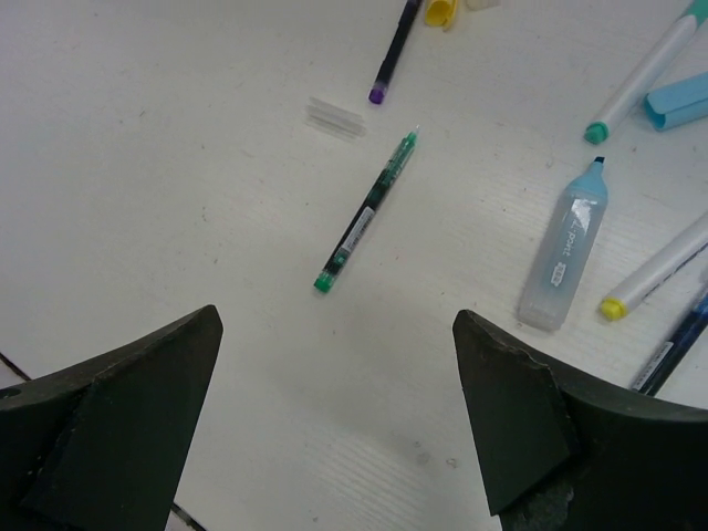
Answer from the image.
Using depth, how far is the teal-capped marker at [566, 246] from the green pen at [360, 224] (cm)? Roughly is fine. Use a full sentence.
The 3D distance between the teal-capped marker at [566, 246] and the green pen at [360, 224] comes to 12 centimetres.
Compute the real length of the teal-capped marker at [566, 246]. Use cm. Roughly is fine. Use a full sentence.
Taking its longest dimension, the teal-capped marker at [566, 246] measures about 10 centimetres.
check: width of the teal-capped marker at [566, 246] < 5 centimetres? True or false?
true
